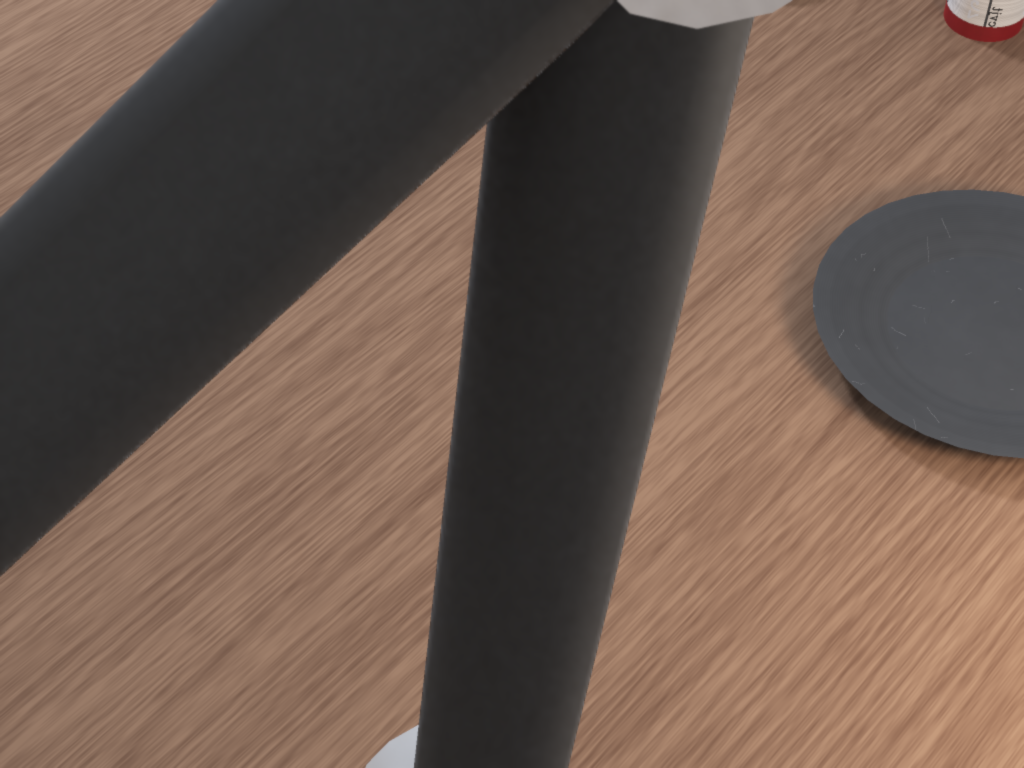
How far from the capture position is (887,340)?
1122 mm

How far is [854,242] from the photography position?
3.833 ft

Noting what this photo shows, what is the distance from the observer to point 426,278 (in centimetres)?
117.2

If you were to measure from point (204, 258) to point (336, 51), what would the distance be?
54 millimetres

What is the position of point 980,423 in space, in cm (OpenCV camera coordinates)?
(30.7, 2.6, 106.5)

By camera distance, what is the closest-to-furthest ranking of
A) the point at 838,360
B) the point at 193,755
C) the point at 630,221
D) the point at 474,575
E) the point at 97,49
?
the point at 630,221 < the point at 474,575 < the point at 193,755 < the point at 838,360 < the point at 97,49

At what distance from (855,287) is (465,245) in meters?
0.283

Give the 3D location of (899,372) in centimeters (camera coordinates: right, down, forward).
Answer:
(26.2, -0.8, 109.9)

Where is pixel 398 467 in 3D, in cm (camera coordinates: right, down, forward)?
(-7.4, 5.4, 105.8)

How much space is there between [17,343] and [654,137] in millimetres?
154

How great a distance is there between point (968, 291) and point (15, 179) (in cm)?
71.8

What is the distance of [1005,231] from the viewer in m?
1.184

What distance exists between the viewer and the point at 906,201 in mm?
1193

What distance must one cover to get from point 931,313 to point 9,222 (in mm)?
874

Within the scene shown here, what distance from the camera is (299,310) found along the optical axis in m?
1.152

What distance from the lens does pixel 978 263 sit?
1.172 m

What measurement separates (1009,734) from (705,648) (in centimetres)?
17.9

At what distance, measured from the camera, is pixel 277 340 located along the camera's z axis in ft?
3.718

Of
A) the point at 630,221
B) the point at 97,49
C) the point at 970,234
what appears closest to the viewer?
the point at 630,221

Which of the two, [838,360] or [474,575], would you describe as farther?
[838,360]

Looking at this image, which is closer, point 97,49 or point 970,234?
point 970,234

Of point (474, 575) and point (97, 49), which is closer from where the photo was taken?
point (474, 575)

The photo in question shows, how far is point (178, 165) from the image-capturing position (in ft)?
1.140
